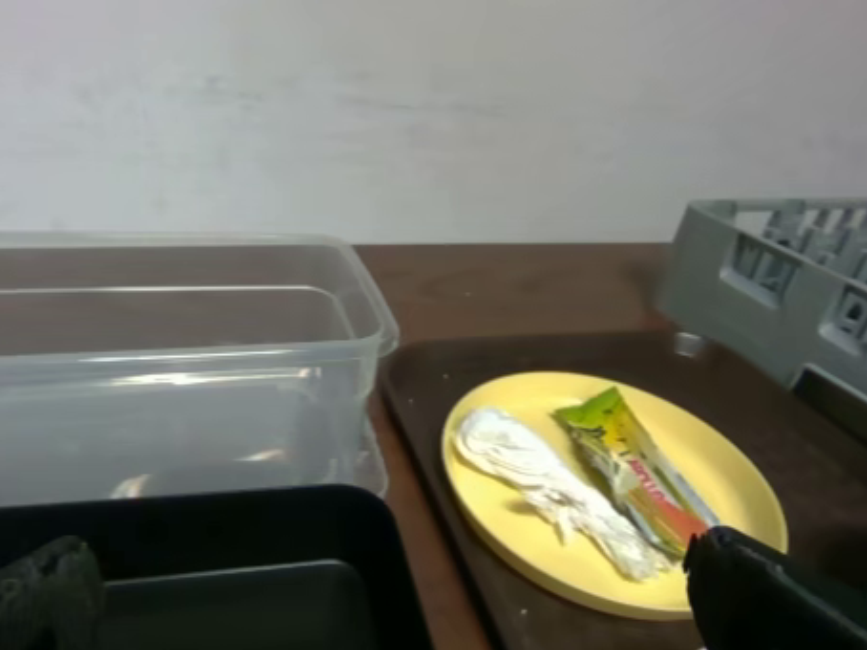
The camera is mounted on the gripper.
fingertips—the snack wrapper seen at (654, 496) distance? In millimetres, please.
The snack wrapper seen at (654, 496) is 295mm away.
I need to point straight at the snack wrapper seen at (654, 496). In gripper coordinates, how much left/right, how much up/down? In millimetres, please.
Go 148mm right and 155mm down.
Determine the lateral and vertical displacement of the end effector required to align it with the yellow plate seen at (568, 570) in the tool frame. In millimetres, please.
Go 88mm right and 160mm down.
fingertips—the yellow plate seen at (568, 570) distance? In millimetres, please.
The yellow plate seen at (568, 570) is 238mm away.
